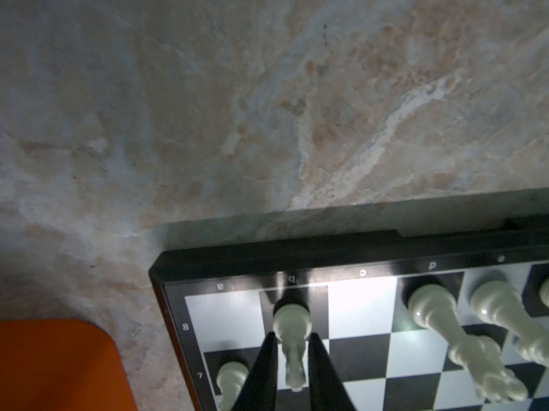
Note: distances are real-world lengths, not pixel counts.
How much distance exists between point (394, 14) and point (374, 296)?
4.24 inches

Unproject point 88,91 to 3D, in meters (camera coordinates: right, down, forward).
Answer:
(-0.070, -0.041, 0.095)

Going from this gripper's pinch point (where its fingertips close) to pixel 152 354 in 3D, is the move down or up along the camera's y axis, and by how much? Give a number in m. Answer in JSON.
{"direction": "down", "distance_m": 0.029}

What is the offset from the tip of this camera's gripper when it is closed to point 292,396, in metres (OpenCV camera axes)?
(0.004, 0.047, 0.034)

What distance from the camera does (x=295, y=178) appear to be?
104mm

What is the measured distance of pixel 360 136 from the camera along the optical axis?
0.098m

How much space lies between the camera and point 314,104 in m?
0.094

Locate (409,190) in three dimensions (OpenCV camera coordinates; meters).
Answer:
(0.064, -0.006, 0.105)

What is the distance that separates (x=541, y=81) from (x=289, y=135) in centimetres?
10.6

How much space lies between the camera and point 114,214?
0.366 ft

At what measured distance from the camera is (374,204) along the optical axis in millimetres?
107

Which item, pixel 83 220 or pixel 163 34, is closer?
pixel 163 34

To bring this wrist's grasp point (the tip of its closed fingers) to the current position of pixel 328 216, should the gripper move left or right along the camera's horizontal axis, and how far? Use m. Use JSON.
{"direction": "right", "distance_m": 0.020}

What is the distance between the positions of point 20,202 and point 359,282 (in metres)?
0.154

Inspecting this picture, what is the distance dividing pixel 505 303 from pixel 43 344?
0.212m

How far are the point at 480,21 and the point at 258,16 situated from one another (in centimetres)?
8.3

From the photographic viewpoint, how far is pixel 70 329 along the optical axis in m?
0.124

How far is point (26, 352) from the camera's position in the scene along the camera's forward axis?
11.2 cm

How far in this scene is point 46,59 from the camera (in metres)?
0.092

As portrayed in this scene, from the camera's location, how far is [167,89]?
0.094 m

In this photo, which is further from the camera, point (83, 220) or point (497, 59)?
point (83, 220)

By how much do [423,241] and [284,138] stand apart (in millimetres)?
74

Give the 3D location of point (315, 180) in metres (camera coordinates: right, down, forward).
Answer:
(0.019, -0.010, 0.104)

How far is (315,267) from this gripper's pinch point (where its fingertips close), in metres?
0.031
